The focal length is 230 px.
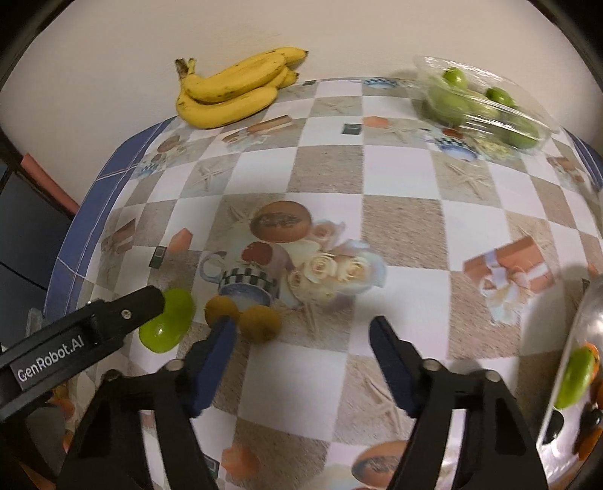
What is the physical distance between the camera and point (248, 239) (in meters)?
0.186

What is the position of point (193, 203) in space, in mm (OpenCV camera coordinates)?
(-114, -60, 223)

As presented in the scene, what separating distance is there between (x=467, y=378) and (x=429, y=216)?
12.9 cm

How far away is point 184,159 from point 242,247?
0.191 m

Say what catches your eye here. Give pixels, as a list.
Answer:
- silver plate (588, 320)

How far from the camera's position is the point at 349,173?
0.190 meters

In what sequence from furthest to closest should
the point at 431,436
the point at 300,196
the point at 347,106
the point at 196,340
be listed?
the point at 347,106, the point at 300,196, the point at 196,340, the point at 431,436

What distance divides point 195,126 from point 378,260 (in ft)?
1.184

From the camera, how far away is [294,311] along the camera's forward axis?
154mm

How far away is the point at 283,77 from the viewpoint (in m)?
0.265

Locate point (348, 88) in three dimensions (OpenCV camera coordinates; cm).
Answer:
(7.0, -24.7, 26.3)

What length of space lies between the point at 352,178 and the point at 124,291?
0.264 meters

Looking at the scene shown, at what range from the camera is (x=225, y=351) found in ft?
0.306

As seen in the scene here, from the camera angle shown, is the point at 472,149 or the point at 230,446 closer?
the point at 230,446

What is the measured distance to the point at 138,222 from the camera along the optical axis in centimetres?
24.2

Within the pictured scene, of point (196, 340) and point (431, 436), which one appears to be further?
point (196, 340)

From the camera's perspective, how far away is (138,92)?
313mm

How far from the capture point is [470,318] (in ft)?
0.397
